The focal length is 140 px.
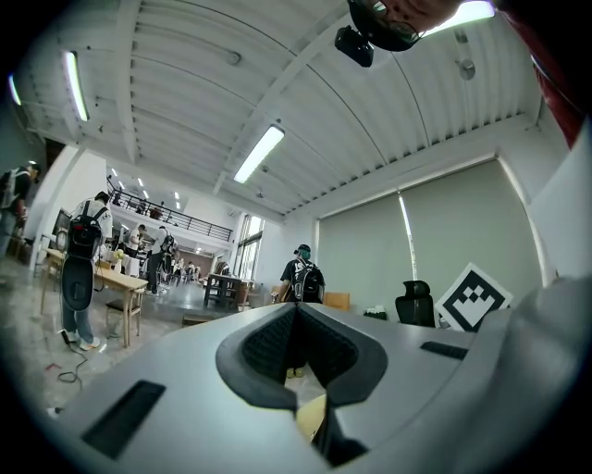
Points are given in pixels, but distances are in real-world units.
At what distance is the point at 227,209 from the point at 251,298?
135.86 inches

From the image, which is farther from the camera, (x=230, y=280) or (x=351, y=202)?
(x=230, y=280)

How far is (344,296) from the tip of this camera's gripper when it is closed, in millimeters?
2464

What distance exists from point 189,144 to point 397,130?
3.473m

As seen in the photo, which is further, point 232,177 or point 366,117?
point 232,177

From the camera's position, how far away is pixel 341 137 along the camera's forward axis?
5.942ft

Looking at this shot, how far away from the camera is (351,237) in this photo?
2.782 m

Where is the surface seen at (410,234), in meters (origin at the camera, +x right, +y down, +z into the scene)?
(1.886, -0.024, 1.956)

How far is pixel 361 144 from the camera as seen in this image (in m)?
1.869

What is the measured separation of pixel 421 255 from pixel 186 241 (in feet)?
22.442

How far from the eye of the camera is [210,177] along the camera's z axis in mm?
2781

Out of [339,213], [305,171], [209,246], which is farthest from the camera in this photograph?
[209,246]

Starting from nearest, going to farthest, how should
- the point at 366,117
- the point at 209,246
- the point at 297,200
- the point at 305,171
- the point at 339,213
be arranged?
the point at 366,117
the point at 305,171
the point at 339,213
the point at 297,200
the point at 209,246

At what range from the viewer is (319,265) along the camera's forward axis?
3.201 metres

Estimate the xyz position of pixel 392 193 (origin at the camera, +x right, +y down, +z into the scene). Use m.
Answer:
(1.814, -0.815, 2.286)

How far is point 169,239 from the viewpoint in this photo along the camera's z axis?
284.6cm

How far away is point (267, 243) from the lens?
15.219 feet

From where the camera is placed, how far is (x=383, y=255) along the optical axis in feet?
7.256

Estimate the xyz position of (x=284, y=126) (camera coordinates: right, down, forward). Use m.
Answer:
(-0.176, -1.591, 1.722)

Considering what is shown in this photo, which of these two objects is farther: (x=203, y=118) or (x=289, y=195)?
(x=289, y=195)

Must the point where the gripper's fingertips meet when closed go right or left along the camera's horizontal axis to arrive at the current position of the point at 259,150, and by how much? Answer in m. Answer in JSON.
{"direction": "left", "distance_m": 0.500}

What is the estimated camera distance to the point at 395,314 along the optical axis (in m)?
1.793

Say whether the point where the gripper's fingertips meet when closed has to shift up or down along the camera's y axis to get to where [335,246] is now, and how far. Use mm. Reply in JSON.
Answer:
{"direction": "down", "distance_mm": 181}

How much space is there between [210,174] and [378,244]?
3757mm

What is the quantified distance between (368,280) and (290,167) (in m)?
2.533

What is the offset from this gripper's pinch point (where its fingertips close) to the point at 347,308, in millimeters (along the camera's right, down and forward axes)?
(841, 1165, 2009)

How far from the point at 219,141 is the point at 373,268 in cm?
347.5
